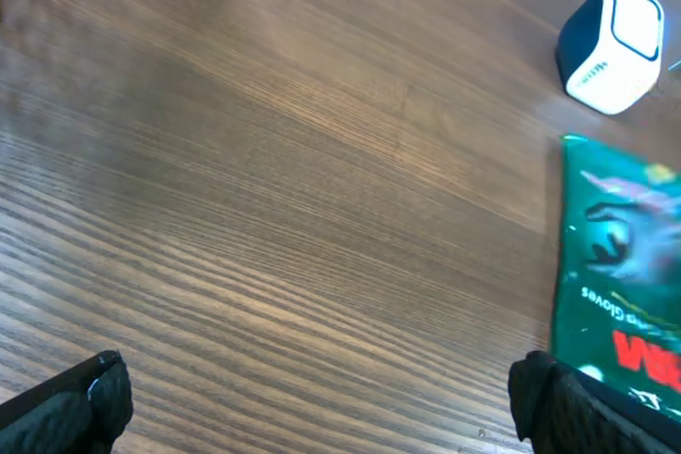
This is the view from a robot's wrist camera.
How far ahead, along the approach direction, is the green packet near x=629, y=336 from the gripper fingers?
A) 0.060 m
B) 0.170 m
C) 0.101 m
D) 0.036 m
B

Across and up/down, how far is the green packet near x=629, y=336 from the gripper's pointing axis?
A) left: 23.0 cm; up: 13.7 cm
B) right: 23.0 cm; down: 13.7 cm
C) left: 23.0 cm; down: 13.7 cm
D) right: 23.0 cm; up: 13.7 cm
B

